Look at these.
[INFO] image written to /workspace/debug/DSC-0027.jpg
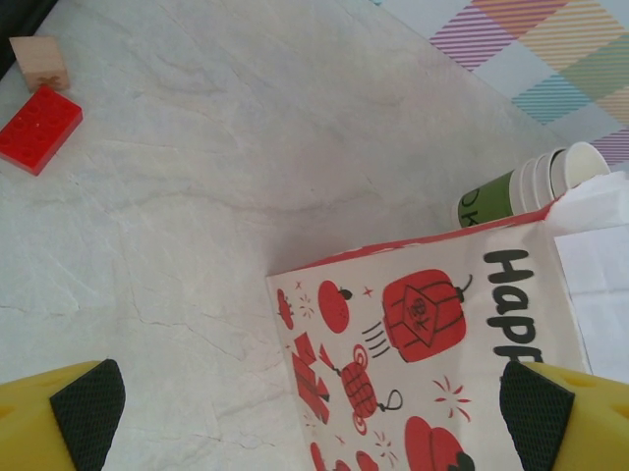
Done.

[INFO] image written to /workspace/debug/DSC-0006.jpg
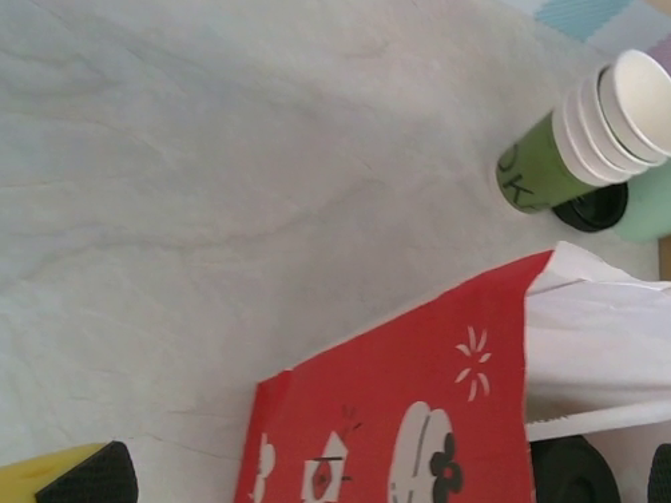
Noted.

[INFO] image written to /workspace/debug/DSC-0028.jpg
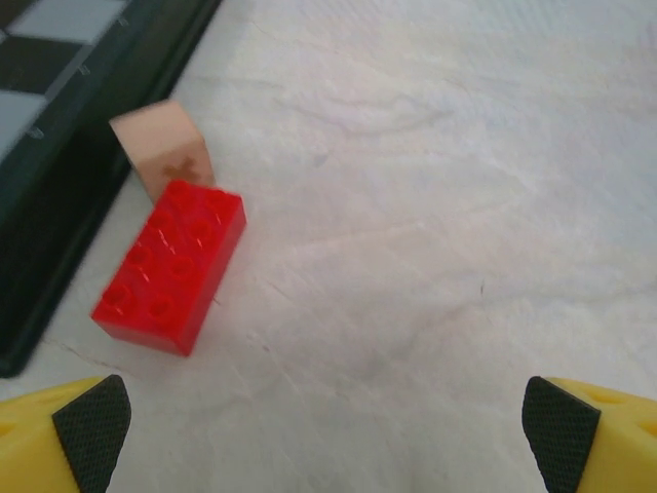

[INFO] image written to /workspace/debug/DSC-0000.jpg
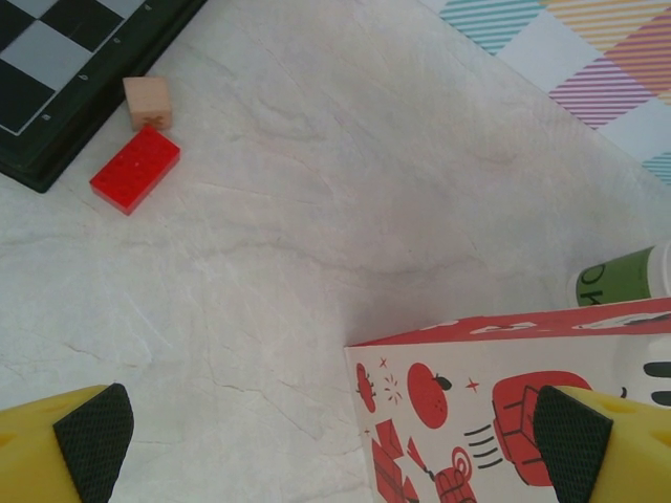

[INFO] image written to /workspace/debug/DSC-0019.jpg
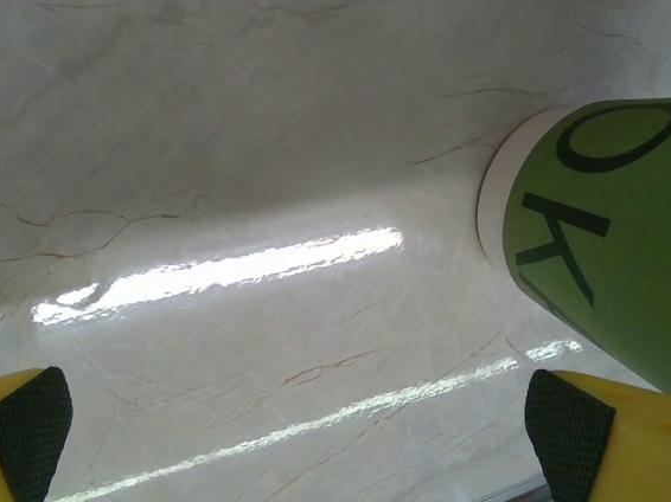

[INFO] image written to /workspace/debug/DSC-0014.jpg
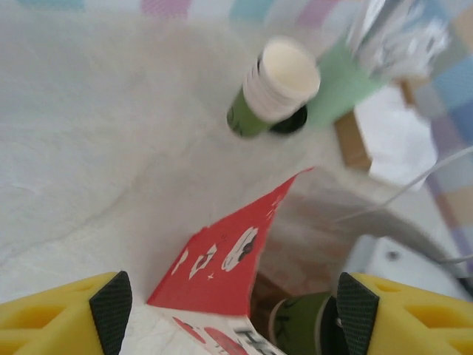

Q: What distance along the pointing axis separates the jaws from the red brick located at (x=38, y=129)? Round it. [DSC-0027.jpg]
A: around 0.23 m
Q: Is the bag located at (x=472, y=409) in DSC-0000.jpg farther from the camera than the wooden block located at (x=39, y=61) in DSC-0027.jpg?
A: no
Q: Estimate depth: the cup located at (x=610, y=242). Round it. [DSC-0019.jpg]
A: around 0.10 m
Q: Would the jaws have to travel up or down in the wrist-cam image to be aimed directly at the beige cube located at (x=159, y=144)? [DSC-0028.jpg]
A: up
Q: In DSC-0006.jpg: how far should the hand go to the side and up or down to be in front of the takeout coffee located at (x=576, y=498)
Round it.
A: right by 0.10 m; down by 0.16 m
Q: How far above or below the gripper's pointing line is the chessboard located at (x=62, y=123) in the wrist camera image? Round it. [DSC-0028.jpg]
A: up by 0.05 m
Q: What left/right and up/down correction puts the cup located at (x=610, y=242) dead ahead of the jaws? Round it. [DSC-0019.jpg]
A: right by 0.07 m; up by 0.02 m
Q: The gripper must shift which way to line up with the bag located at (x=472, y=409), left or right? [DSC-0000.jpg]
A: right
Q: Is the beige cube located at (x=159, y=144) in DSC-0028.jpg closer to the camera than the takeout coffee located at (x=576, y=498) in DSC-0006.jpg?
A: yes
